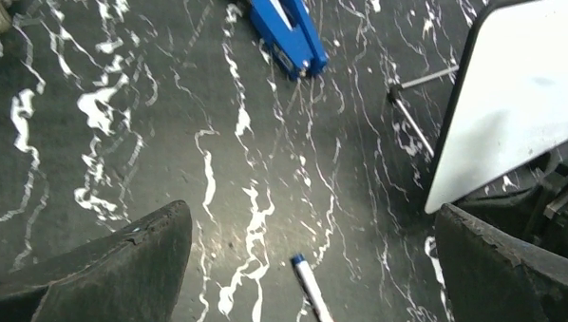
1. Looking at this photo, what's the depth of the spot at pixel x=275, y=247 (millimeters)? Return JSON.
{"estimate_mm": 367}
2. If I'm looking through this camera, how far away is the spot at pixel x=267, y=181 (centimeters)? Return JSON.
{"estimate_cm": 38}
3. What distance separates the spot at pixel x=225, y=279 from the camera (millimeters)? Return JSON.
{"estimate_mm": 346}
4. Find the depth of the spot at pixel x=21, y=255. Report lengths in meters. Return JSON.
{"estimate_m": 0.31}
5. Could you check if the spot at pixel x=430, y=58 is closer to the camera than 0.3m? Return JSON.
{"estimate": false}
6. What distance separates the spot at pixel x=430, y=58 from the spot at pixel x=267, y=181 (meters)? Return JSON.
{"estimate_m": 0.28}
